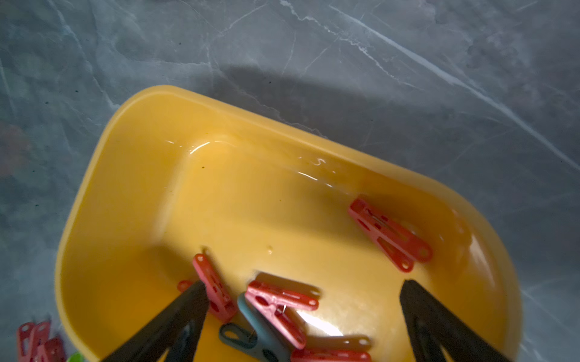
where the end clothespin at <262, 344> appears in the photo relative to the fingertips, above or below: below
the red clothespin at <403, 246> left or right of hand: right
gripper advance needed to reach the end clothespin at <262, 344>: 1.8 cm
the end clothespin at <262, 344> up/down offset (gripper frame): 8.0 cm down
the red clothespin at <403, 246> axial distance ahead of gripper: 3.4 cm
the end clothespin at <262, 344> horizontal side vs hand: left
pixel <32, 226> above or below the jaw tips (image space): above
